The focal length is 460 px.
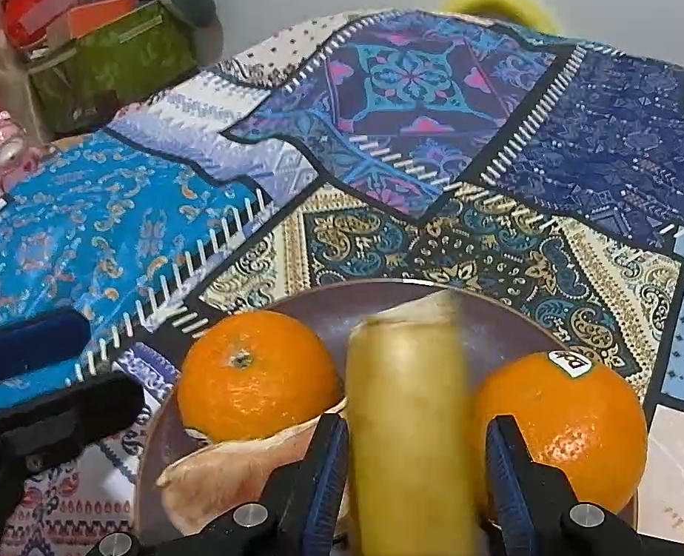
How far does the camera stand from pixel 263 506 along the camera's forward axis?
0.08m

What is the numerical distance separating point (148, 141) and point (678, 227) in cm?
41.4

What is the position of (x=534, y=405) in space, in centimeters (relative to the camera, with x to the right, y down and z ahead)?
(5.7, 3.8, 12.4)

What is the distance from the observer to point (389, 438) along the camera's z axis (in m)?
0.12

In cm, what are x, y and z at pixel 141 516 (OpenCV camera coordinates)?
(-8.2, 8.9, 14.9)

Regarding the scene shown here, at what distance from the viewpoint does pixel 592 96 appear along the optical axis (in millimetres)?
344

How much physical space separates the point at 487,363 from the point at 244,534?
0.466ft

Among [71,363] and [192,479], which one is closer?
[192,479]

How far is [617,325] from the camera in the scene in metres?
0.20

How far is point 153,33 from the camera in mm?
1227

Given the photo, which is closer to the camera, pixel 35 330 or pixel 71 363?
pixel 35 330

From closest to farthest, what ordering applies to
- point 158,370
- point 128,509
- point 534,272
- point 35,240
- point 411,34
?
point 128,509 < point 158,370 < point 534,272 < point 35,240 < point 411,34

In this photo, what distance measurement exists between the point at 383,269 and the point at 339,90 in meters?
0.17

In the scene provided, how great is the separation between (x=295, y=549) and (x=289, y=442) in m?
0.07

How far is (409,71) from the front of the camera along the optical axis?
371 millimetres

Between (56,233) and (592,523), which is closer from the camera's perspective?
(592,523)

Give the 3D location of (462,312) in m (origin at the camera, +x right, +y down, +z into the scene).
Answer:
(0.054, 0.016, 0.202)

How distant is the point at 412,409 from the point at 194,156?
0.921ft

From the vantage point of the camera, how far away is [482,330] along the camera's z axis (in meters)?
0.20

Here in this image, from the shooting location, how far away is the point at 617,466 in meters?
0.11

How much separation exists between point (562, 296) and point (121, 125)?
39.6cm

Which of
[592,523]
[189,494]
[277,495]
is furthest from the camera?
[189,494]

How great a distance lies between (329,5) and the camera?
116.4 centimetres
